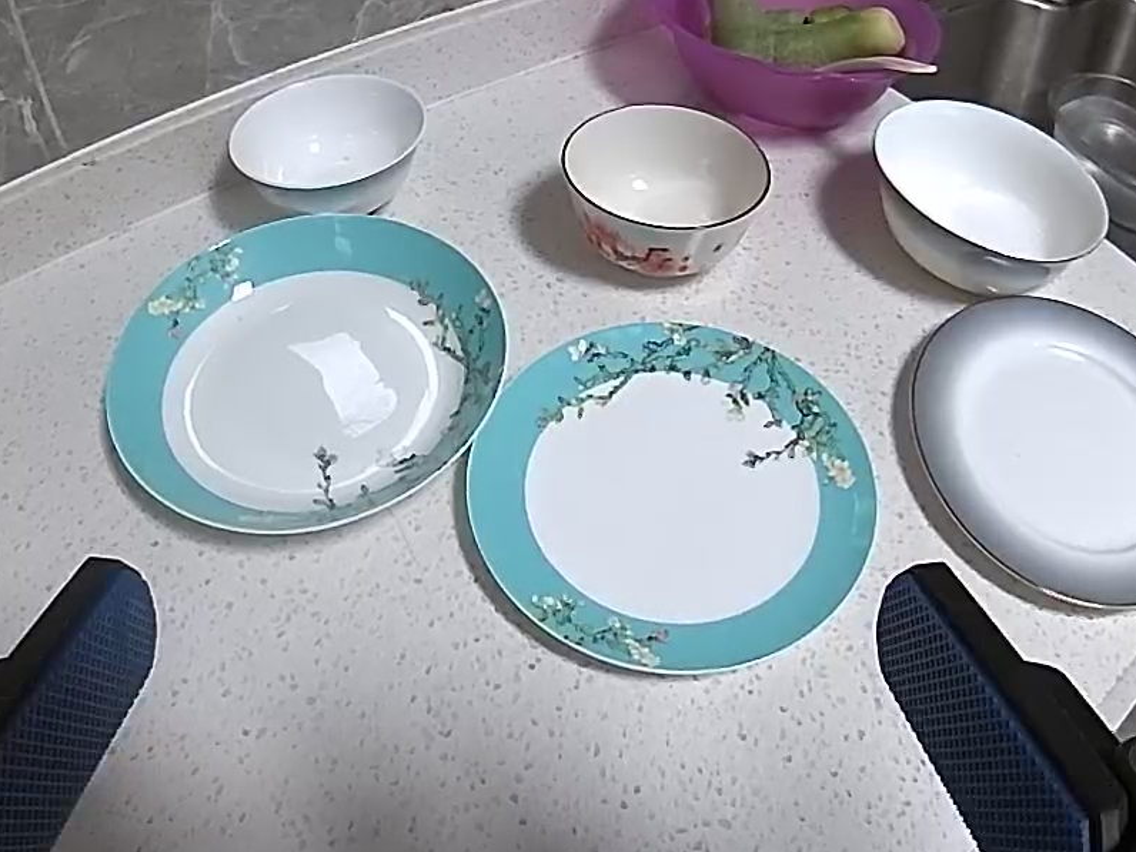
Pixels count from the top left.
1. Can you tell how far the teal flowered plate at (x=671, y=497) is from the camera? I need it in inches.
Measured from the camera, the teal flowered plate at (x=671, y=497) is 15.0 in away.
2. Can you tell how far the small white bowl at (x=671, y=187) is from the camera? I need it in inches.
Measured from the camera, the small white bowl at (x=671, y=187) is 20.4 in away.
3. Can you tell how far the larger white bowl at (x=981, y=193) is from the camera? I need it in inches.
Measured from the camera, the larger white bowl at (x=981, y=193) is 20.6 in away.
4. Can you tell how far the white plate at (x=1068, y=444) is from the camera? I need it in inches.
Measured from the camera, the white plate at (x=1068, y=444) is 15.4 in away.
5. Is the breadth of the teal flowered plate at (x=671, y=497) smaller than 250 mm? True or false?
true
